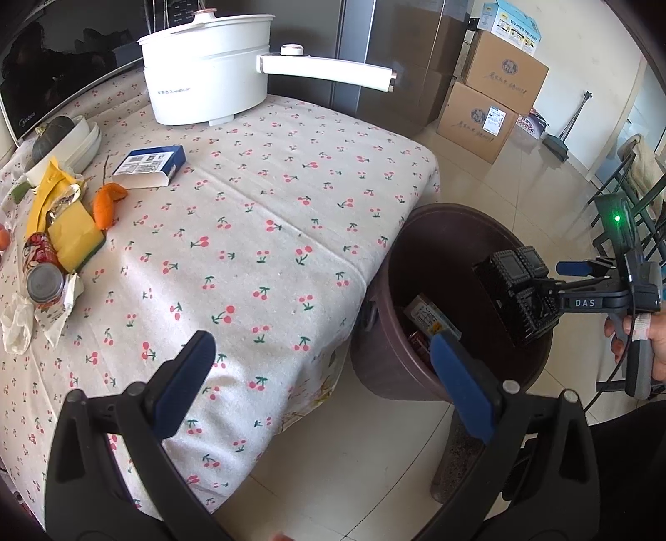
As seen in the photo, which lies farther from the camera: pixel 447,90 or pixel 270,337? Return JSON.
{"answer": "pixel 447,90"}

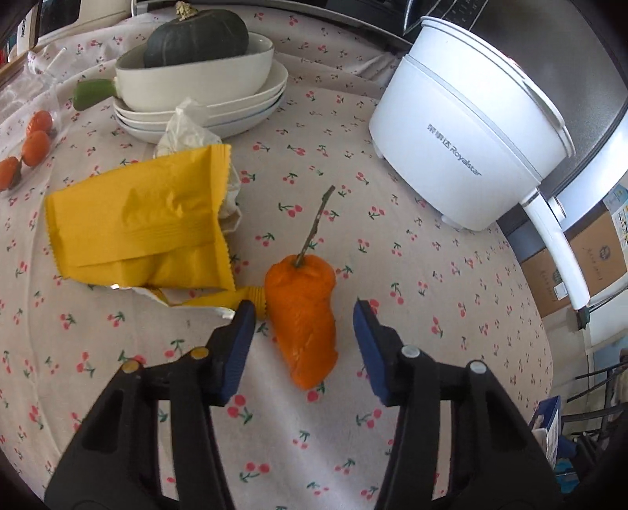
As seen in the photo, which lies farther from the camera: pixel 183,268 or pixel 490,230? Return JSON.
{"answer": "pixel 490,230"}

